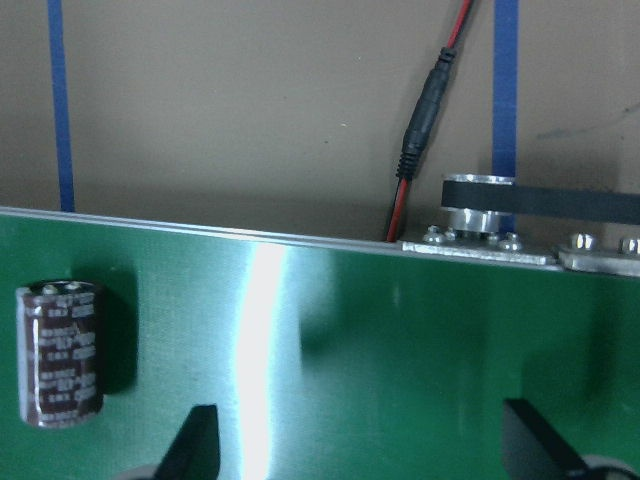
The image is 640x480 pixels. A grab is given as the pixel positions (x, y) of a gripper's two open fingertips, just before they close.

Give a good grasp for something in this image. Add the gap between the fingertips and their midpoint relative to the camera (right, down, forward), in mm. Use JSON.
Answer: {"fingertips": [[50, 435], [71, 245]], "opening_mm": 84, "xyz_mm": [-111, 44, 192]}

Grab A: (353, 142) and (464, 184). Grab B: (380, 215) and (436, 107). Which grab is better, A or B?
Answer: A

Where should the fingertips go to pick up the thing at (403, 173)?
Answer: [[358, 118], [481, 154]]

